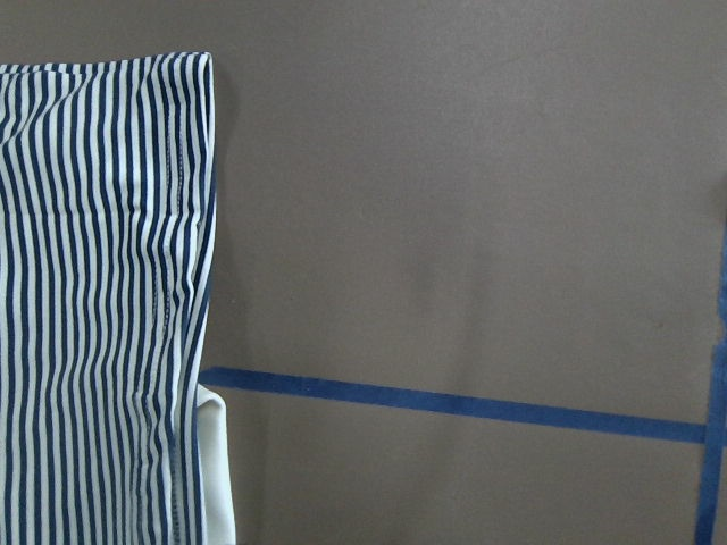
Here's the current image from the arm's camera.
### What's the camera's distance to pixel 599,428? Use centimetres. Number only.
26.4

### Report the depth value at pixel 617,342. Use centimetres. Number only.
26.7

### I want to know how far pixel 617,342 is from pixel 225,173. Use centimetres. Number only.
21.7

